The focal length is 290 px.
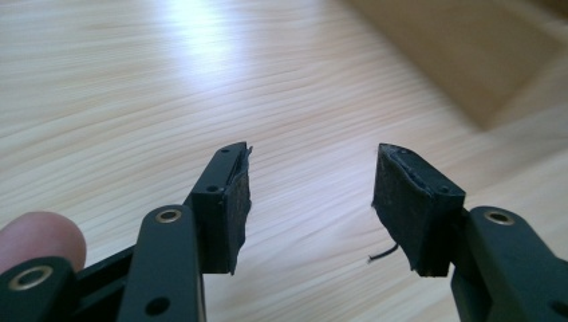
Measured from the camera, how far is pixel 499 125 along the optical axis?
21.5 centimetres

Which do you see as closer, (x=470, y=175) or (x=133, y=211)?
(x=133, y=211)

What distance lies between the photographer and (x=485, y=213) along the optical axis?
0.224ft

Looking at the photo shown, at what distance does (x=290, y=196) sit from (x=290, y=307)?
5.7cm

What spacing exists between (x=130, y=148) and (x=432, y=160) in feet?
0.620

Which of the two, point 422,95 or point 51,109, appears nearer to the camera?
point 51,109

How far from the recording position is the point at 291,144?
185mm

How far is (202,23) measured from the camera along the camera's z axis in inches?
9.80

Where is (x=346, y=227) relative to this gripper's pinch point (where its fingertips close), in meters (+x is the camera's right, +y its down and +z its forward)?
(0.024, 0.028, 0.044)

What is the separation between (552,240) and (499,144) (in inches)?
2.81

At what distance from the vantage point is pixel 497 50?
192 mm

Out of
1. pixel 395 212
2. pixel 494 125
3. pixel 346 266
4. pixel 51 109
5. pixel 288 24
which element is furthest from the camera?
pixel 288 24

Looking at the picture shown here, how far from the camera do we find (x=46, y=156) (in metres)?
0.159

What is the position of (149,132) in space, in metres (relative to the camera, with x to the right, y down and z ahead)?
(-0.082, -0.018, 0.177)

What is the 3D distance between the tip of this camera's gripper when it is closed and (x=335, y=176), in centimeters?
6.6

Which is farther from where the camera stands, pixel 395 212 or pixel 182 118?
pixel 182 118

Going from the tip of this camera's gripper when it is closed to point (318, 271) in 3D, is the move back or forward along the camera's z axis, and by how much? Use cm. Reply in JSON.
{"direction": "forward", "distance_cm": 2.9}

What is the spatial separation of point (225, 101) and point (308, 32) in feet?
0.380

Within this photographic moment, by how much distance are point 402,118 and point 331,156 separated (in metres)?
0.069

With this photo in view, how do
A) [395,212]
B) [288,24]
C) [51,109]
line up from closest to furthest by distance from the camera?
[395,212] → [51,109] → [288,24]

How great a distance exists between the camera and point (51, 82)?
0.622ft

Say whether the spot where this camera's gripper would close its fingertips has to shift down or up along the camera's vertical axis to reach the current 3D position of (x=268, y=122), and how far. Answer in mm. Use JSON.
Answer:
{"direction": "up", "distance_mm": 33}

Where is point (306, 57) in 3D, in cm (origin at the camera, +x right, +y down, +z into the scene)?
(1.8, -8.6, 24.0)

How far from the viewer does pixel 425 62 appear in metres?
0.241

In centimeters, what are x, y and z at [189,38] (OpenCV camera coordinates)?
(-7.7, -10.0, 23.5)

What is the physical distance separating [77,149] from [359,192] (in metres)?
0.164

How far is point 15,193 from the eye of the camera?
14.5 cm
